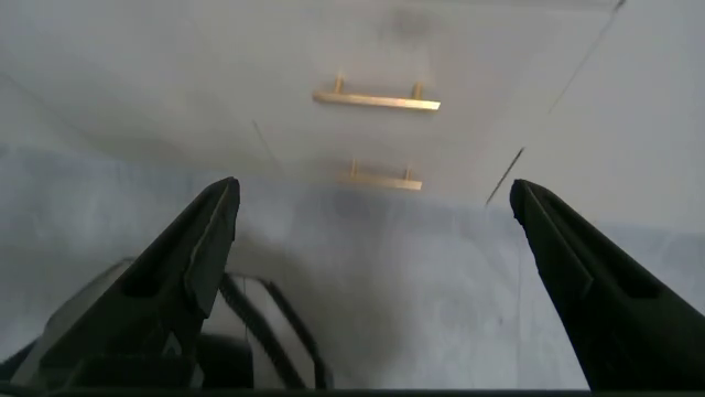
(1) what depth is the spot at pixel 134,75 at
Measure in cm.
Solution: Maybe 45.6 cm.
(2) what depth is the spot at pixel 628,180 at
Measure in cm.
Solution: Maybe 48.2 cm.
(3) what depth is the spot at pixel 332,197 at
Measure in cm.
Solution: Maybe 80.9 cm.
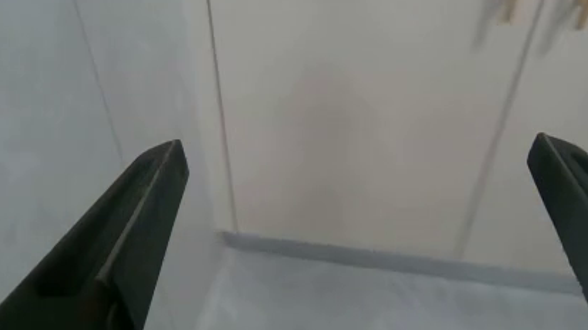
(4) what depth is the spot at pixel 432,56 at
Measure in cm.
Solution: Maybe 55.3 cm.
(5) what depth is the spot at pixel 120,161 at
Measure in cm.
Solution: Maybe 51.6 cm.
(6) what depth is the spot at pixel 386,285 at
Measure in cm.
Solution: Maybe 86.3 cm.
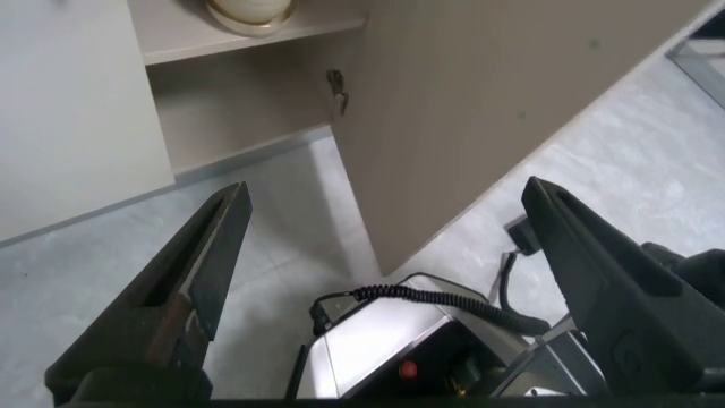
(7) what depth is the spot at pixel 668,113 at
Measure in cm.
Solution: Maybe 164.5 cm.
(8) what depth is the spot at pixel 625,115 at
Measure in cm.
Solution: Maybe 151.2 cm.
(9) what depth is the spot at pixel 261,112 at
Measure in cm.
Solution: Maybe 81.8 cm.
